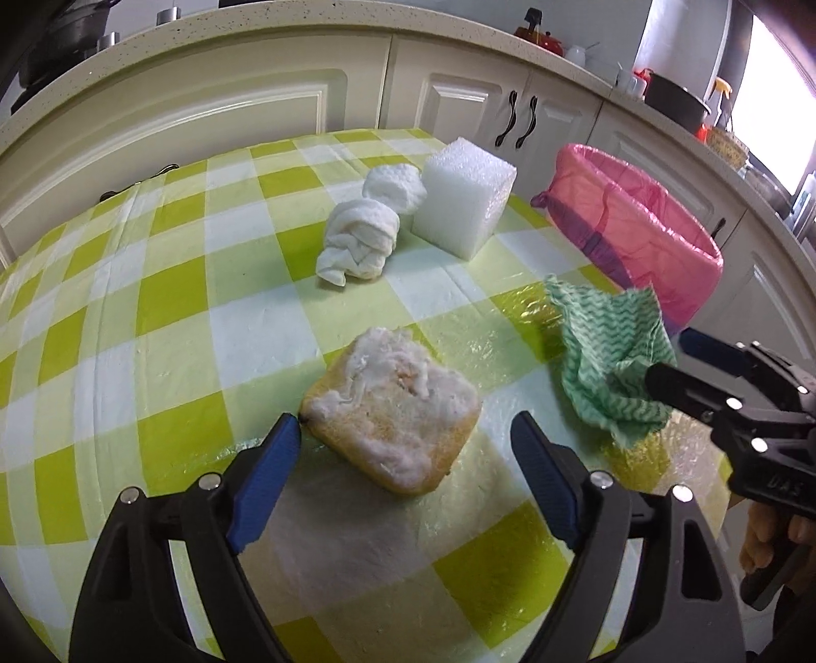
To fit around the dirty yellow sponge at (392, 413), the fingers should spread 63 millimetres.
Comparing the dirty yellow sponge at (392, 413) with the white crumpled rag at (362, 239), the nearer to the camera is the dirty yellow sponge.
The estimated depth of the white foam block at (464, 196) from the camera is 183 millimetres.
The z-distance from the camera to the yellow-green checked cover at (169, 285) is 171 millimetres.
